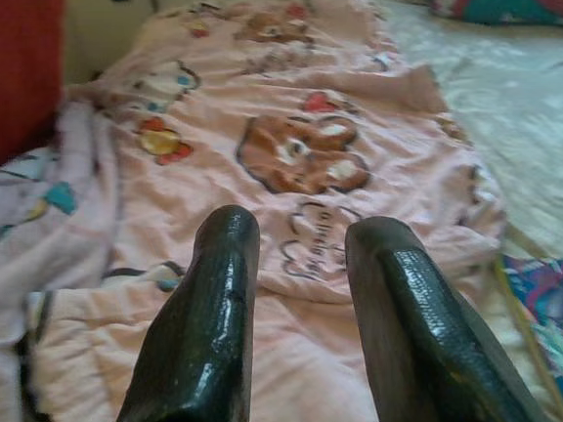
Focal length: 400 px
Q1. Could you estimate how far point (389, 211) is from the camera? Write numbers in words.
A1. Fifty-one centimetres.

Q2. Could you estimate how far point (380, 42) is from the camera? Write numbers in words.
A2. Eighty-eight centimetres.

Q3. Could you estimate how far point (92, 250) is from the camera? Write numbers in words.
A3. Forty-three centimetres.

